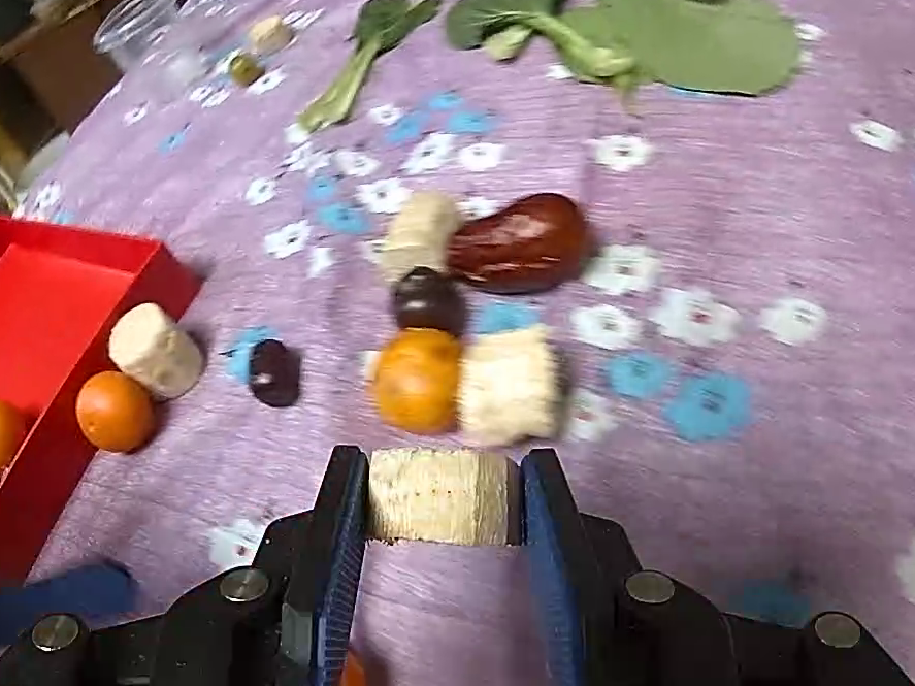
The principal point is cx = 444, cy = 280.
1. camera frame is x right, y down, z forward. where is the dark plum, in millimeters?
(-3, 1, 212)
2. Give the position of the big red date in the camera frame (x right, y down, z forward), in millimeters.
(27, -19, 209)
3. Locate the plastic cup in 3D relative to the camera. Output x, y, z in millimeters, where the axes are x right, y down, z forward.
(-226, -210, 420)
